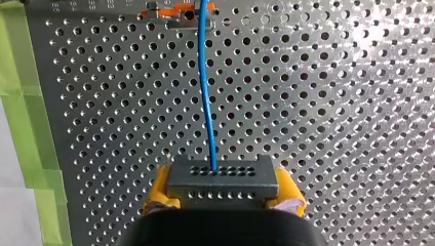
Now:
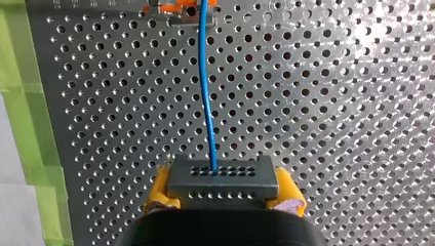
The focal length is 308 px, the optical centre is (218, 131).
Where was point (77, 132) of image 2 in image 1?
[76, 135]
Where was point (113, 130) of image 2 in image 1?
[112, 133]
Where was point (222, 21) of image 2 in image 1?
[220, 24]
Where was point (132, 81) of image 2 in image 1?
[131, 84]
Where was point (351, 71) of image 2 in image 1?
[349, 73]
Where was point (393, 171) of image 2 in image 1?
[391, 173]
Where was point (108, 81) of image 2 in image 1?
[106, 84]
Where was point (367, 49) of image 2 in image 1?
[365, 52]
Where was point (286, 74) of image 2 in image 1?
[284, 77]
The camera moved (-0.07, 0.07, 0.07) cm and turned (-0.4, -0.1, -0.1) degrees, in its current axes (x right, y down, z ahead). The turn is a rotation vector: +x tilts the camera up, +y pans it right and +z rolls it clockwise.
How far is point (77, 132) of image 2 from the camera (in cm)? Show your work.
Match in image 1: (76, 135)
Lens distortion: small
With the camera's turn undone = (76, 135) rotated by (0.4, 0.1, 0.1) degrees = (77, 133)
Parallax in y = 133 - 132 = 1 px, too small to triangulate
Depth by eye ≈ 36.7 cm
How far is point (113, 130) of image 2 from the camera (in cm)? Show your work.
Match in image 1: (112, 133)
Lens distortion: small
With the camera's turn undone = (112, 133) rotated by (0.4, 0.1, 0.1) degrees = (113, 131)
Parallax in y = 131 - 130 = 1 px, too small to triangulate
Depth by eye ≈ 36.4 cm
